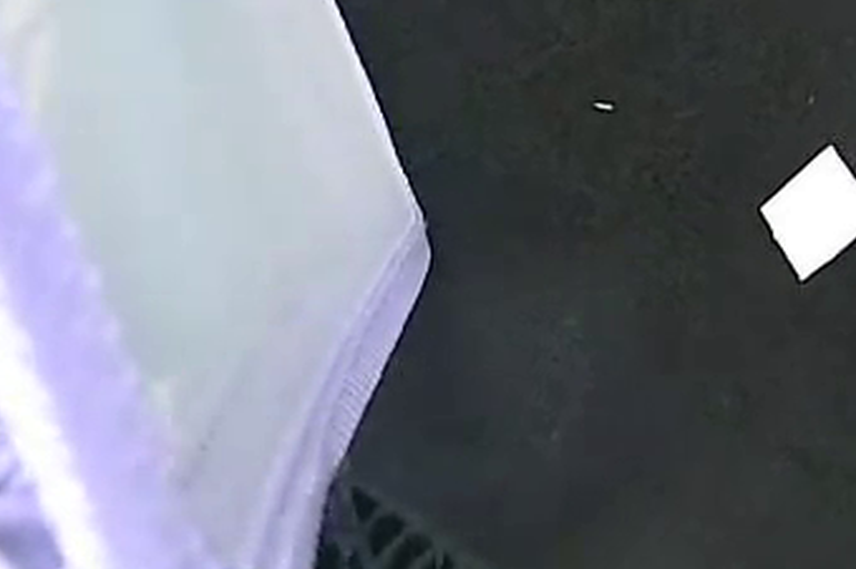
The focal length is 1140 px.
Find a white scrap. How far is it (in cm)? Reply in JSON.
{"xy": [816, 212], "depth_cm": 27.3}
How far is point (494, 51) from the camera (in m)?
0.26
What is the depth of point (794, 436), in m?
0.28
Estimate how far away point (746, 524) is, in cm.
28.5
